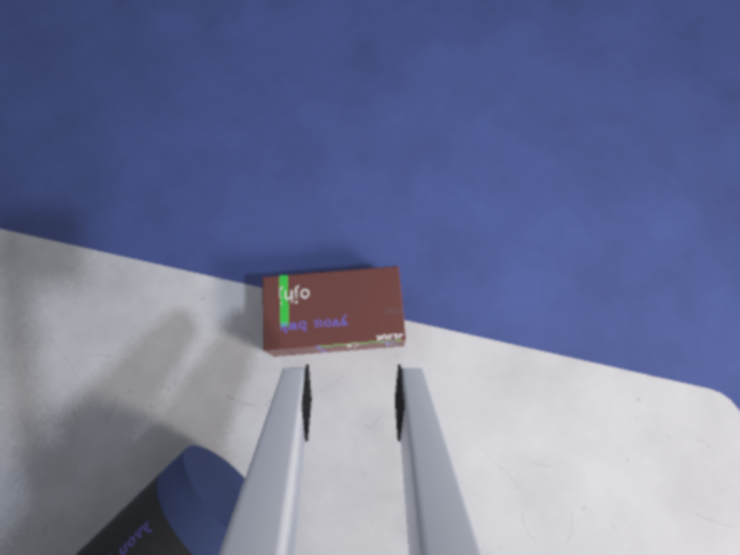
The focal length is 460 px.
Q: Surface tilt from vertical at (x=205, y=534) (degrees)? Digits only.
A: 81
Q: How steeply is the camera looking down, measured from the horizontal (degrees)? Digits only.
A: 73
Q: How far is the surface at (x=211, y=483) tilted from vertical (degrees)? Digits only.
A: 0
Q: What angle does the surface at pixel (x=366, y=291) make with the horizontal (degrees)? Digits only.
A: 0
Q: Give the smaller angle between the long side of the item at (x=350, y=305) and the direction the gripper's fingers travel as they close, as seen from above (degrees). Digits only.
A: 4
